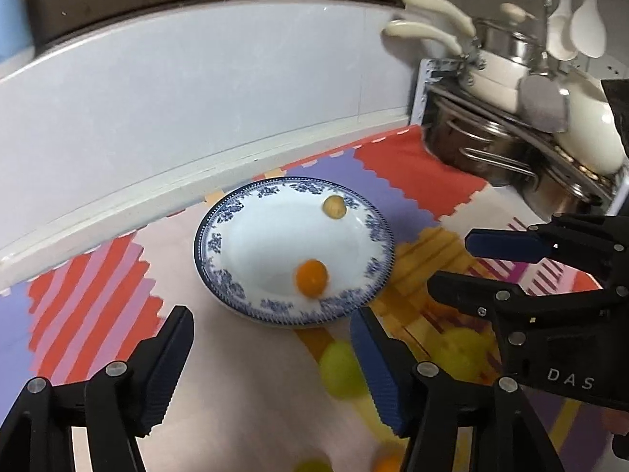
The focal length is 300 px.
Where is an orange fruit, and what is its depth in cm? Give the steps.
Position in the image: (311, 278)
Edge pixels: (302, 294), (320, 262)
Size in pixels = sqrt((320 - 302)**2 + (294 - 262)**2) = 37 px
True size ~ 3.5 cm
Distance from the camera = focal length * true size / size in pixels = 300 * 3.5 / 37 = 28.4 cm
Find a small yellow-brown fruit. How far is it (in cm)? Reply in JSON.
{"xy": [334, 206], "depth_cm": 34.7}
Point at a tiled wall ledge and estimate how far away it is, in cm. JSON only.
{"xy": [131, 101], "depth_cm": 26.8}
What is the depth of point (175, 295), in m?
0.289
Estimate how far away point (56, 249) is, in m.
0.302
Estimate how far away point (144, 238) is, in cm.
34.1
